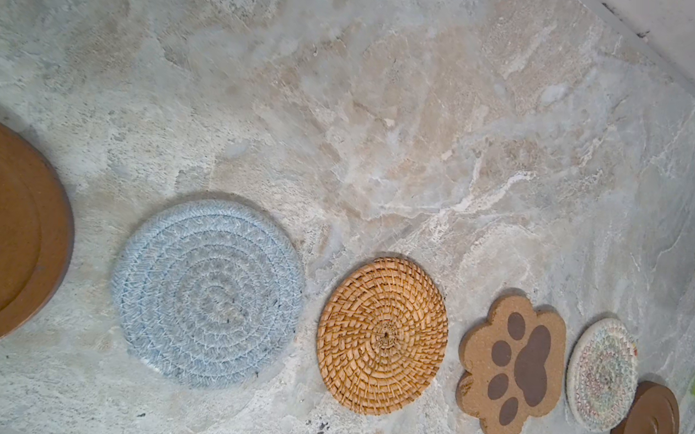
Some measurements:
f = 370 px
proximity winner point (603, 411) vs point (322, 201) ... point (322, 201)
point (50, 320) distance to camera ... 19.0 cm
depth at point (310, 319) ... 24.3 cm
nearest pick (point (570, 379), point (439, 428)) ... point (439, 428)
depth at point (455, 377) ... 29.0 cm
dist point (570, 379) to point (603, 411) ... 6.3 cm
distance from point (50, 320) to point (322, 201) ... 15.8 cm
